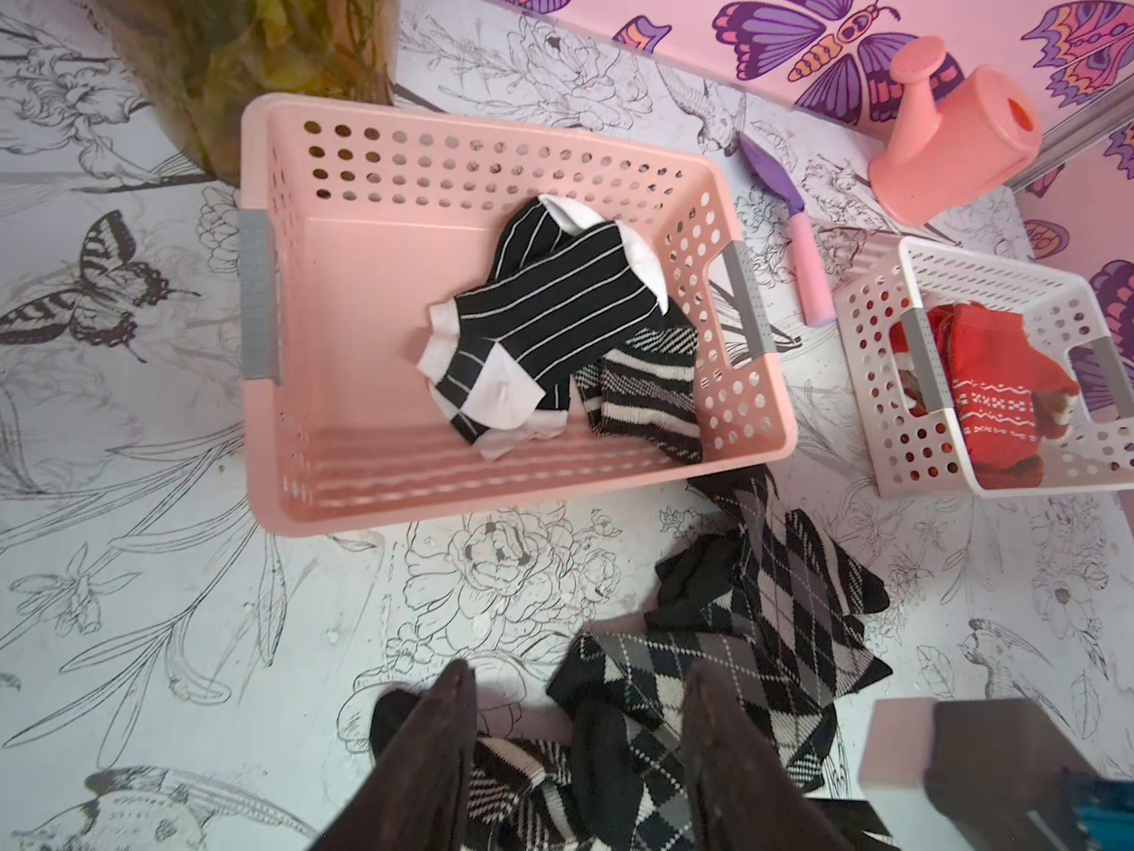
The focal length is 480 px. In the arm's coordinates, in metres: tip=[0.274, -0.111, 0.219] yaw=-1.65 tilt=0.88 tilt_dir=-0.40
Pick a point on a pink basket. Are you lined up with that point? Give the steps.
Pink basket: pixel (380, 196)
Where the gripper would land if lowered vertically: (453, 631)
Error right in the image ~ -0.072 m
Error up in the image ~ 0.245 m
Image right, in the arm's axes = (cos(yaw), sin(yaw)) = (cos(-1.65), sin(-1.65)) = (-0.079, -0.997)
Image up, in the arm's axes = (-sin(yaw), cos(yaw)) = (0.997, -0.079)
Move = error right * image right + error up * image up = -0.072 * (-0.079, -0.997) + 0.245 * (0.997, -0.079) = (0.250, 0.052) m
Target = tip + move = (0.274, -0.111) + (0.250, 0.052) = (0.524, -0.059) m
Distance to move = sqrt(0.250**2 + 0.052**2) = 0.255 m
Lined up (within 0.02 m)? 0.255 >= 0.02, so no
